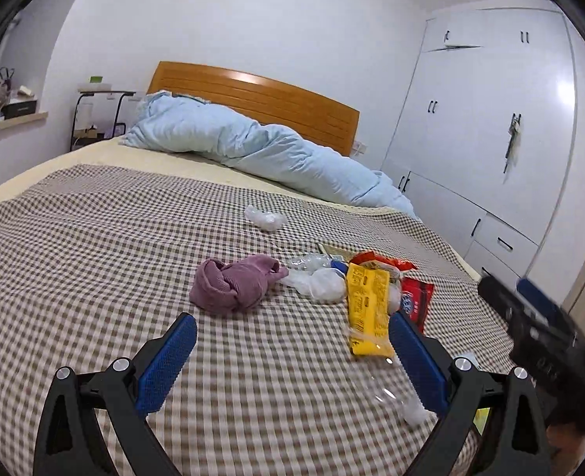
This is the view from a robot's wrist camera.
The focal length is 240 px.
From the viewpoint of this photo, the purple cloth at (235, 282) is 0.254 meters away.
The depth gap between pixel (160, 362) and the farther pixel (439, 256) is 0.699 meters.
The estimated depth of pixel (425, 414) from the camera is 0.187 meters.
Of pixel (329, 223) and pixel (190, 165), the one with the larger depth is pixel (190, 165).
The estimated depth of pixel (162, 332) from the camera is 0.198 meters.
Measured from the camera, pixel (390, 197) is 0.970 meters away.
